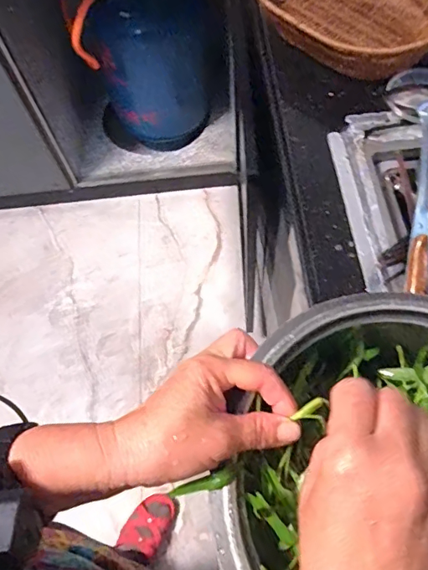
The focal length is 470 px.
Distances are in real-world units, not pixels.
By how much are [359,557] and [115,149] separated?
1453mm

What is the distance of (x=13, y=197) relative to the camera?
145.1 cm

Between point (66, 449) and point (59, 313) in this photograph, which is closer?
point (66, 449)

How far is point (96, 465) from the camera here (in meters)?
0.27

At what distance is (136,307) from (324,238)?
0.88 meters

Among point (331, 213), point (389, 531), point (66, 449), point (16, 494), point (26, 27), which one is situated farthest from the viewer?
point (26, 27)

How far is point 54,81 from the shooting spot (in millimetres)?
1279

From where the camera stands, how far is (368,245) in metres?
0.50

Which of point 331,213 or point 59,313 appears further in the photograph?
point 59,313

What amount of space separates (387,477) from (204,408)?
0.11 m

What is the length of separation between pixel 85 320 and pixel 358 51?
1.02m

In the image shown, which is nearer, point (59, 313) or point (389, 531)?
point (389, 531)

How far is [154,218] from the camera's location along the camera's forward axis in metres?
1.46

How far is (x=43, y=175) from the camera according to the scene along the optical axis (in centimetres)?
138.8

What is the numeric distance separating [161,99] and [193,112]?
0.359 ft

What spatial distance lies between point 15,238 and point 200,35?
0.81 metres

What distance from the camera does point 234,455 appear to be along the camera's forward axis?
294mm

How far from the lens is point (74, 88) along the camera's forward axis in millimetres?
1312

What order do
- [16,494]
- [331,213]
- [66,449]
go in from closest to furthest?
1. [16,494]
2. [66,449]
3. [331,213]

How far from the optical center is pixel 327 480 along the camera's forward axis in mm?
224

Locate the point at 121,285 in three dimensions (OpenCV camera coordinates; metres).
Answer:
(-0.261, 0.001, 1.344)

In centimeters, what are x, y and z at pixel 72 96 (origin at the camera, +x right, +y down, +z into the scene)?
(-41.1, -54.7, 133.8)

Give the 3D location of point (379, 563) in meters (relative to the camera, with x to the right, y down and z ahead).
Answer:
(0.072, 0.120, 0.210)
